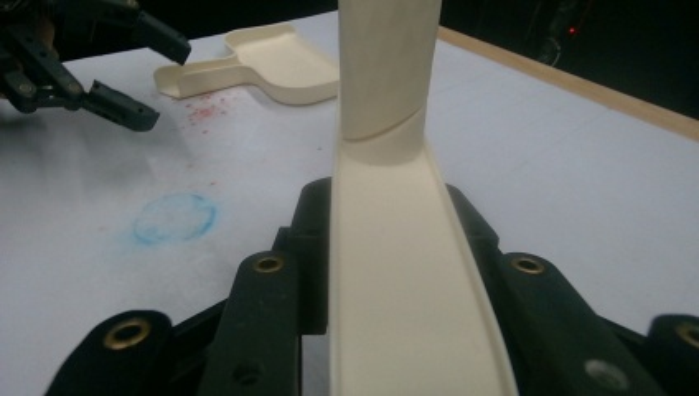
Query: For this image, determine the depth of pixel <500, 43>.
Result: 145.8 cm.
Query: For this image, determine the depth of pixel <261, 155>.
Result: 27.3 cm.
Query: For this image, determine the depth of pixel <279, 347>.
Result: 5.3 cm.
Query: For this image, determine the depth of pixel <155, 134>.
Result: 28.9 cm.
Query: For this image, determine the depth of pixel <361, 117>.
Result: 9.7 cm.
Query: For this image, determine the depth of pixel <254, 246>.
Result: 20.8 cm.
